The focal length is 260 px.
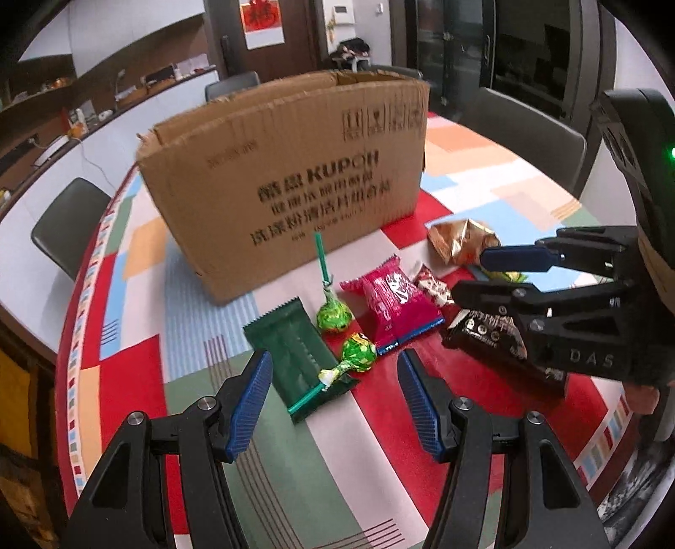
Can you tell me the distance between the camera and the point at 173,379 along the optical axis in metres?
0.182

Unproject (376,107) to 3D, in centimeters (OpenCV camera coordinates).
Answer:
(3.1, -13.3, 15.7)

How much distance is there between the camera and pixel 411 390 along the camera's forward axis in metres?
0.095

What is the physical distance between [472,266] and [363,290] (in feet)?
0.380

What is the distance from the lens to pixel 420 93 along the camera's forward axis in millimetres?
160

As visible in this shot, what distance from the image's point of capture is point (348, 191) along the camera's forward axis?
20.5cm

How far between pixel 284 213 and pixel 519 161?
48.6cm

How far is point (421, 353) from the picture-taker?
0.599 ft

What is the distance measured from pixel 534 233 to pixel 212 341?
0.380m

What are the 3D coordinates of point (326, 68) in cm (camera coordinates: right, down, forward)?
(-6.8, -195.6, 170.5)

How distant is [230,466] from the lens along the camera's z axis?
14.0 cm

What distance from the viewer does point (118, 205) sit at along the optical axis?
399 mm

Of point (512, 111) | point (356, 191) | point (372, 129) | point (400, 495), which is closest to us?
point (400, 495)

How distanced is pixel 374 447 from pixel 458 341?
100 millimetres

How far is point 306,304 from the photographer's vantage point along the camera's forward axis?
21.9 cm

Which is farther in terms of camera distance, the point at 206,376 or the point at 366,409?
the point at 206,376

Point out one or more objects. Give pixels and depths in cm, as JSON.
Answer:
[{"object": "green wafer packet", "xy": [295, 338], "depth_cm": 19.0}]

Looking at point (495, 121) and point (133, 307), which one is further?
point (495, 121)
